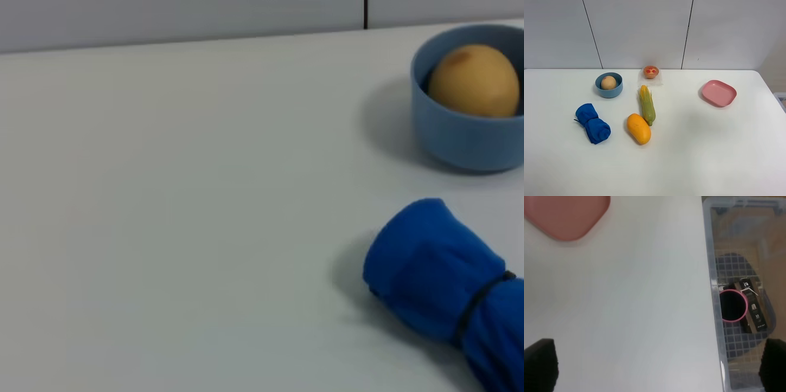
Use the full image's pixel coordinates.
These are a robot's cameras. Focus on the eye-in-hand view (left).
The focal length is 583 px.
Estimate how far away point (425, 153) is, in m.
0.485
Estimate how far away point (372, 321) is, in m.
0.394
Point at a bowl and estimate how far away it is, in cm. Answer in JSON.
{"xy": [486, 142], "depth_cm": 43.5}
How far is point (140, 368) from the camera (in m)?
0.374
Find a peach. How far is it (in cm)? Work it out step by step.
Position in the image: (474, 80)
Edges: (430, 75), (519, 85)
Size in the image = √((519 − 430)² + (85 − 75)²) = 90 px
Actual size ≈ 6.7 cm
Depth = focal length × actual size ÷ size in the image = 583 × 6.7 ÷ 90 = 43.4 cm
